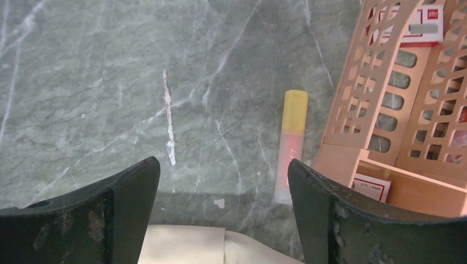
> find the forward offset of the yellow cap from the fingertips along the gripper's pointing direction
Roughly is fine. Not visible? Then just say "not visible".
9 cm
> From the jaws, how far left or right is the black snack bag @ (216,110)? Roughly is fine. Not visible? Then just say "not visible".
not visible
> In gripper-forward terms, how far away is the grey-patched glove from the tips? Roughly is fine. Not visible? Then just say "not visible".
not visible
